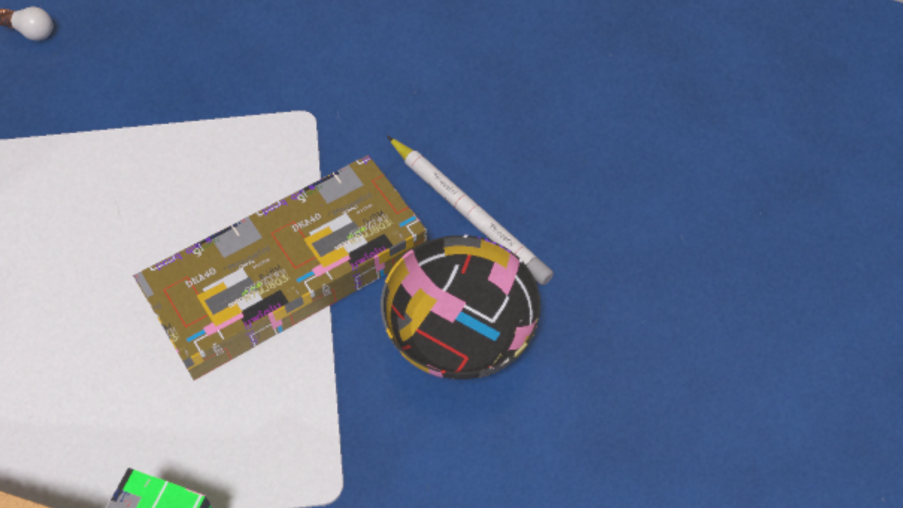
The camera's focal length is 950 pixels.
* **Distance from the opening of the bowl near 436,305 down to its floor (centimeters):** 2.7
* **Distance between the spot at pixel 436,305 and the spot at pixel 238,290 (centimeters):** 11.2
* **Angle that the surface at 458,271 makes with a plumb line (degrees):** 41
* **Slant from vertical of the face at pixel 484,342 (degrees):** 90
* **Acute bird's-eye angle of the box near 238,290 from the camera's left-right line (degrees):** 33
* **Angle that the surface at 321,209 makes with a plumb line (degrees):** 90
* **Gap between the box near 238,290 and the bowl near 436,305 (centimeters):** 1.0
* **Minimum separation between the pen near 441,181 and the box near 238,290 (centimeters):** 2.3
